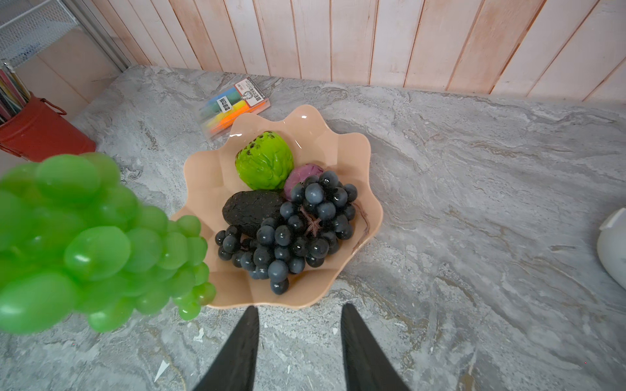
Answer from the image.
[request] How much more remote from the camera is the spot at x=199, y=322 than the spot at x=72, y=157 in cm? Round it. Spell it out.
[reply] seventeen centimetres
[request] Is the spot at x=44, y=75 or the spot at x=396, y=21 the nearer one?
[reply] the spot at x=396, y=21
[request] Quick one: depth of the spot at x=120, y=134 in cm? Round it. Spell it out.
[reply] forty-seven centimetres
[request] I'd like the distance from the camera to the spot at x=210, y=22. (in cm) Round it. Spell it out.
[reply] forty-six centimetres
[request] Taking 37 centimetres as the threshold, is the spot at x=286, y=150 beyond it from the camera?
[reply] no
